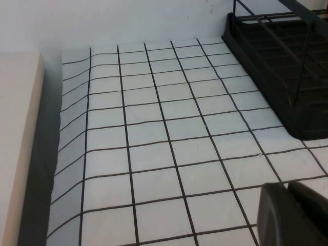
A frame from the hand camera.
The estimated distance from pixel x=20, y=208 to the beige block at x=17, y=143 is 8.6 centimetres.
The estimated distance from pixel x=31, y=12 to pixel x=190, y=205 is 40.6 centimetres.
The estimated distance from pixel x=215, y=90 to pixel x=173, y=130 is 10.7 centimetres.
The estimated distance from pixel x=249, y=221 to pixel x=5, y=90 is 37.7 centimetres.
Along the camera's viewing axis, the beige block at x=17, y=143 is 36.7 centimetres out.
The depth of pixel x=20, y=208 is 31.6 centimetres.
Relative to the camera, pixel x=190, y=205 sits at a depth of 29.7 centimetres.
